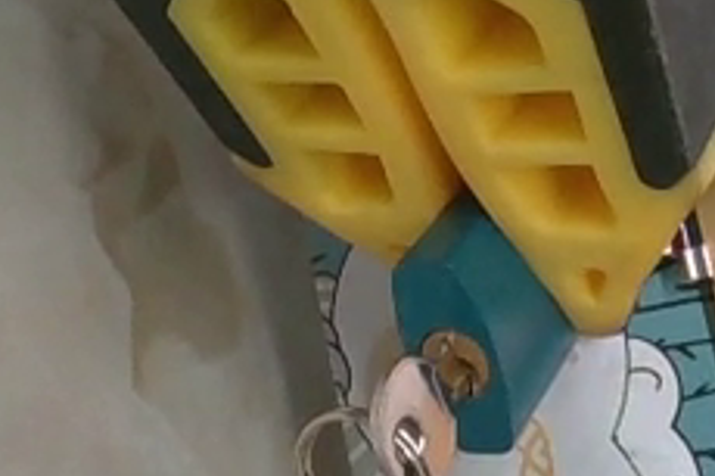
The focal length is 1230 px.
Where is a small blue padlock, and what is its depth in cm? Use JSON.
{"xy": [474, 309], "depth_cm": 12.7}
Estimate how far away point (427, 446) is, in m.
0.124
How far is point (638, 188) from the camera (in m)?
0.119
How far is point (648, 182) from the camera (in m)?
0.117
